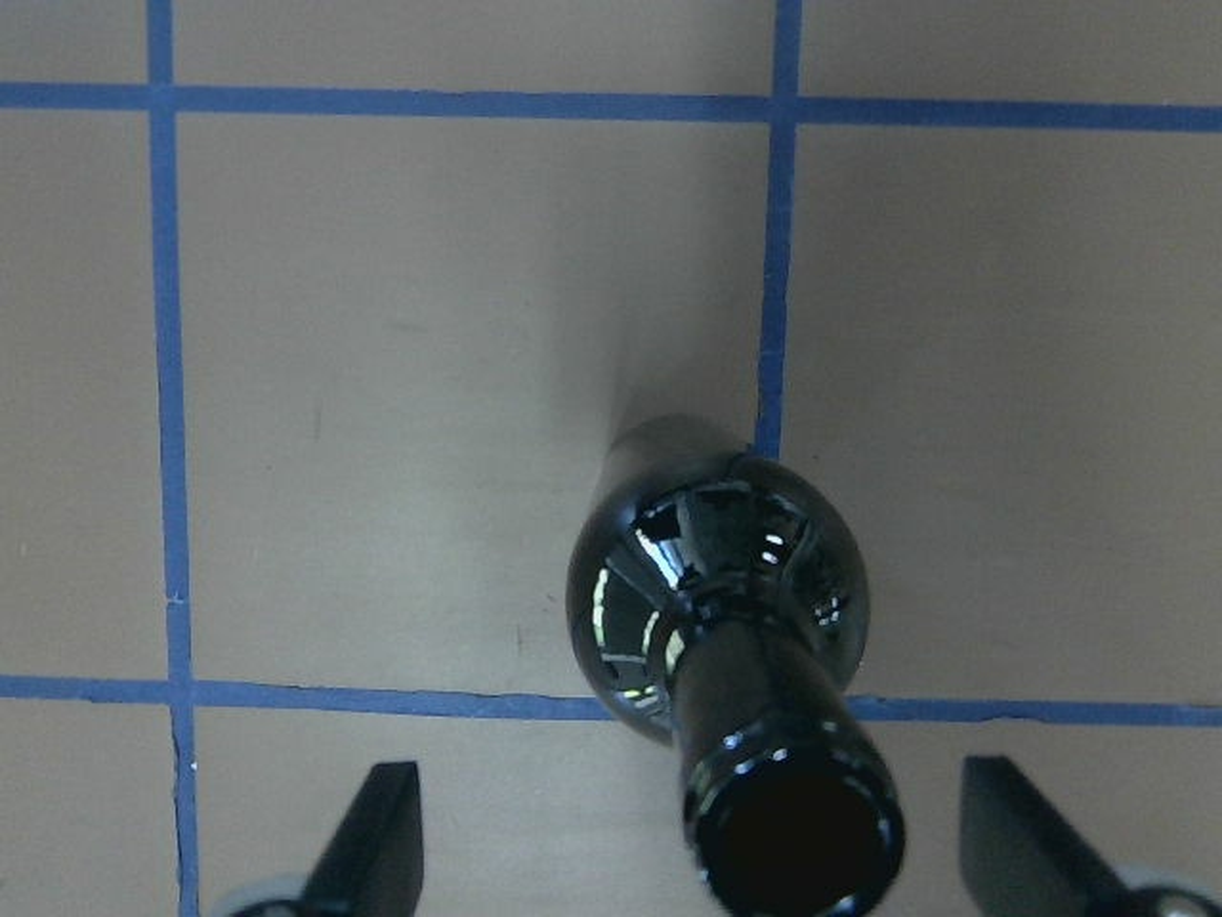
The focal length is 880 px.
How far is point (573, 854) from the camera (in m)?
0.38
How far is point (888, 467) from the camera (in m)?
0.36
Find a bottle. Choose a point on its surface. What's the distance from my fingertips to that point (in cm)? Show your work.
Where the fingertips would meet: pixel (684, 779), depth ≈ 16.0 cm
Bottle: pixel (718, 602), depth ≈ 17.4 cm
Ahead = object depth - fingertip depth = 17.4 - 16.0 = 1.4 cm
Right of the fingertips ≈ 0.8 cm
Down from the fingertips ≈ -3.0 cm
Straight-line distance = √(ahead² + right² + down²) = √(1.4² + 0.8² + (-3.0)²) = 3.4 cm
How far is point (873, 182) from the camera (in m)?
0.34
